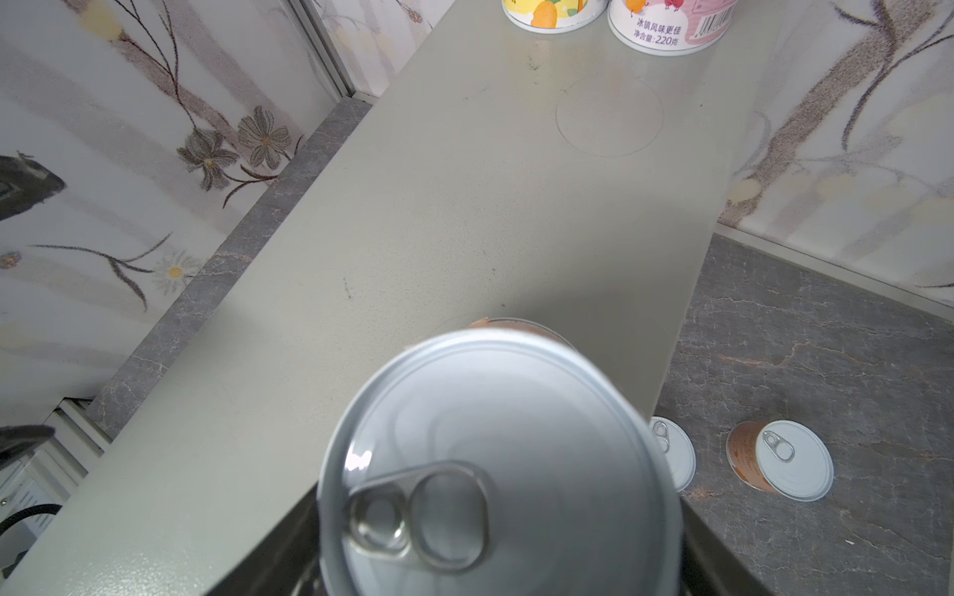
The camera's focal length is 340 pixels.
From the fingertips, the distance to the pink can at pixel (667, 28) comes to 23.6 cm.
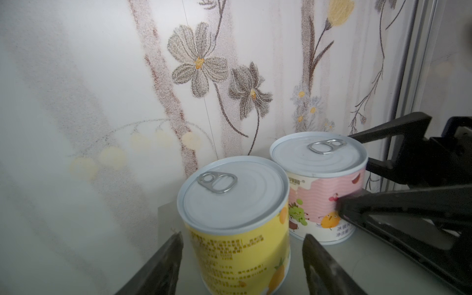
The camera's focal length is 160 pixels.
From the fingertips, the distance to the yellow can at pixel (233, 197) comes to 2.3 cm.
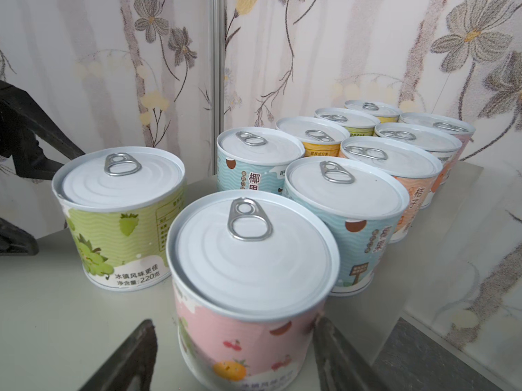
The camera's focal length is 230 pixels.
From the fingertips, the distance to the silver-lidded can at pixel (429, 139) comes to 26.6 cm.
